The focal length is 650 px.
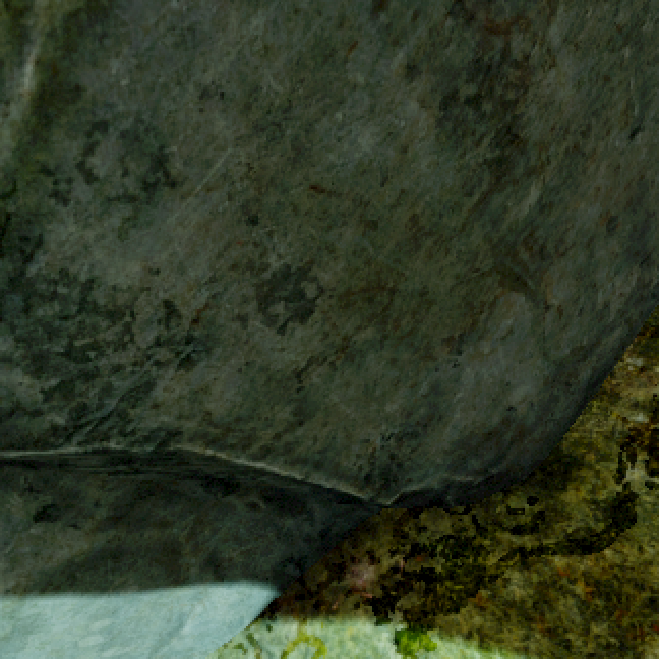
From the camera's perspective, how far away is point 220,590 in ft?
6.96

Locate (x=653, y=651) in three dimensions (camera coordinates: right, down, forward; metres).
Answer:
(0.99, 1.02, 2.11)

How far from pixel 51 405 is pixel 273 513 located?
116cm

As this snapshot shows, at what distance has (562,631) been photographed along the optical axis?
6.96 feet

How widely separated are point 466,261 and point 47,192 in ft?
3.21

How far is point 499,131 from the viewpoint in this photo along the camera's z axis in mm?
1463

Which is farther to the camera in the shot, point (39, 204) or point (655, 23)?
point (655, 23)

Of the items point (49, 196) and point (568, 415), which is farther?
point (568, 415)

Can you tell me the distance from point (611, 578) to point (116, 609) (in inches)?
62.2

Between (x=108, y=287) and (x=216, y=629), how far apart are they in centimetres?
163

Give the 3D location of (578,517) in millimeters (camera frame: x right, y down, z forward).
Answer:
(800, 636, 2253)

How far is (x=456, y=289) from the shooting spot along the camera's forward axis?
163 centimetres

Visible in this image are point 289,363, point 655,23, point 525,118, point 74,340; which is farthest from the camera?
point 655,23

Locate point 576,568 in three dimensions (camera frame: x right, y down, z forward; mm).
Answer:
(779, 785, 2182)

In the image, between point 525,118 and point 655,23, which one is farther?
point 655,23

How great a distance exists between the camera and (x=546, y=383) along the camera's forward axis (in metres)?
2.15

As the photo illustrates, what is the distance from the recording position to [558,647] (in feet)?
6.91

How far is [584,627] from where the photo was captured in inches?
83.8

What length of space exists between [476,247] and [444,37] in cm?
50

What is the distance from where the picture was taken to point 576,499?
7.48ft

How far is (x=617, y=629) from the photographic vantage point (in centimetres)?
213

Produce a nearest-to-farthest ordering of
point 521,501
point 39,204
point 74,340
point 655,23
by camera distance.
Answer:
point 39,204, point 74,340, point 655,23, point 521,501

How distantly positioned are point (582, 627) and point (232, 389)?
5.00 feet
